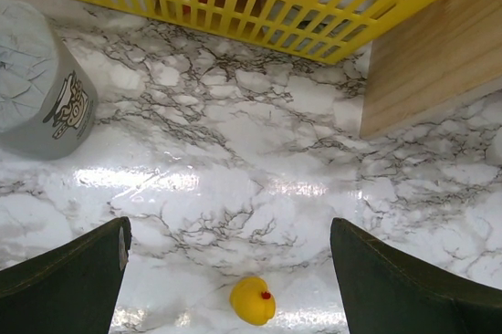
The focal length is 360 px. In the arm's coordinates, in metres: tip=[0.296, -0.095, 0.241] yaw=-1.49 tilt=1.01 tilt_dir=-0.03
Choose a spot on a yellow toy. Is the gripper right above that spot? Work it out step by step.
Yellow toy: pixel (253, 303)
Going straight down, the gripper lands at: (200, 227)
Offset right in the picture ≈ 0.045 m
Offset up in the picture ≈ -0.068 m
Picture right, in the arm's axes = (cos(yaw), sin(yaw)) = (cos(-1.49), sin(-1.49)) = (0.081, -0.997)
Picture up, in the arm's axes = (-sin(yaw), cos(yaw)) = (0.997, 0.081)
Move = offset right * picture right + offset up * picture up = 0.045 * (0.081, -0.997) + (-0.068) * (0.997, 0.081) = (-0.064, -0.050) m
Target = tip + move = (0.296, -0.095) + (-0.064, -0.050) = (0.232, -0.145) m
Length of the move = sqrt((-0.064)^2 + (-0.050)^2) = 0.081 m
Lined up (within 0.02 m)? 0.081 >= 0.02, so no
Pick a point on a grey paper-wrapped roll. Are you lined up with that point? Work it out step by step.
Grey paper-wrapped roll: pixel (21, 95)
Going straight down, the gripper lands at: (200, 227)
Offset right in the picture ≈ -0.132 m
Offset up in the picture ≈ 0.092 m
Picture right, in the arm's axes = (cos(yaw), sin(yaw)) = (cos(-1.49), sin(-1.49)) = (0.081, -0.997)
Picture up, in the arm's axes = (-sin(yaw), cos(yaw)) = (0.997, 0.081)
Move = offset right * picture right + offset up * picture up = -0.132 * (0.081, -0.997) + 0.092 * (0.997, 0.081) = (0.081, 0.139) m
Target = tip + move = (0.296, -0.095) + (0.081, 0.139) = (0.377, 0.044) m
Length of the move = sqrt(0.081^2 + 0.139^2) = 0.161 m
Lined up (within 0.02 m)? 0.161 >= 0.02, so no
